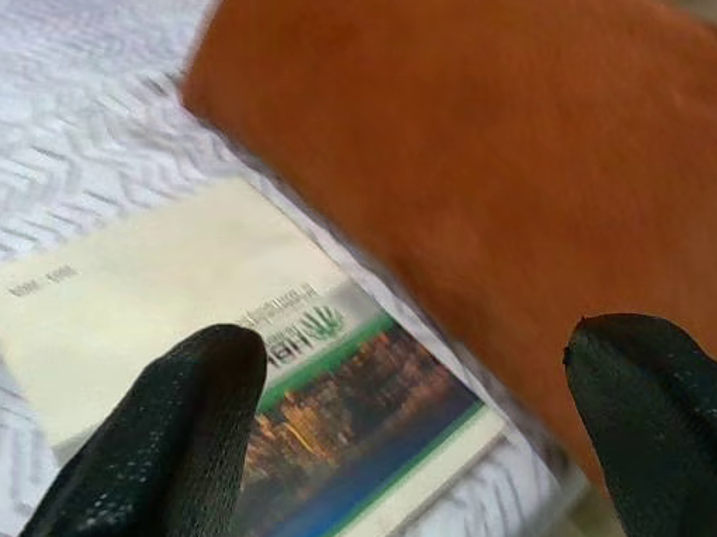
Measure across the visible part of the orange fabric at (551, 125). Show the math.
True span ≈ 20.8 cm
Endpoints: (406, 285), (662, 4)
Span in pixels = sqrt((662 - 406)^2 + (285 - 4)^2) = 380 px
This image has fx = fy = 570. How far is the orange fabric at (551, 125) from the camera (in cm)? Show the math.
Distance from the camera = focal length * true span / span in pixels = 570 * 20.8 / 380 = 31.2 cm
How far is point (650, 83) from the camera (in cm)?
27.8
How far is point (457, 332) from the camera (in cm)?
34.6
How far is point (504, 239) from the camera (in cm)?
31.1
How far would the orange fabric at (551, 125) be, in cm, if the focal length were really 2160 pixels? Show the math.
Distance from the camera = focal length * true span / span in pixels = 2160 * 20.8 / 380 = 118.2 cm
